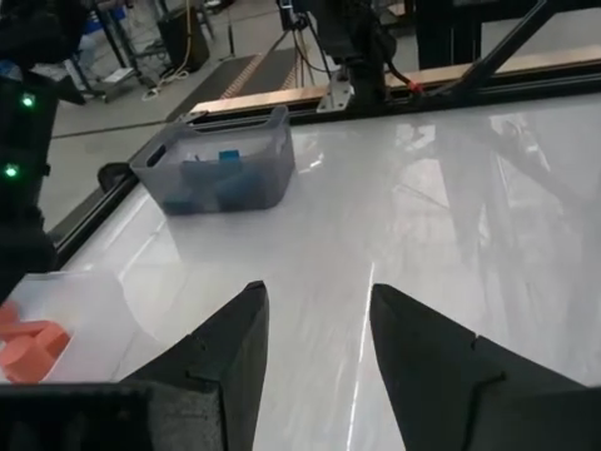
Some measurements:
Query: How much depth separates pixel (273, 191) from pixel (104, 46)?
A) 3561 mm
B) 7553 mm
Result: A) 3561 mm
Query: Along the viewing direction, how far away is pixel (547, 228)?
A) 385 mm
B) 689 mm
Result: A) 385 mm
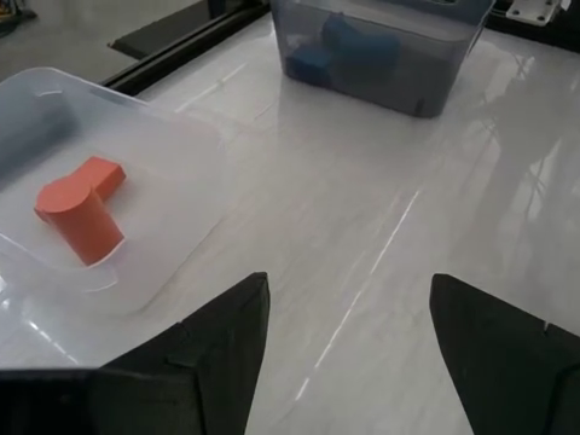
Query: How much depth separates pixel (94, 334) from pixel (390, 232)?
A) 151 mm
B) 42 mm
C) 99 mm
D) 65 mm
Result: B) 42 mm
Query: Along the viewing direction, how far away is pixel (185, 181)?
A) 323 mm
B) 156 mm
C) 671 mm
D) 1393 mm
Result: A) 323 mm
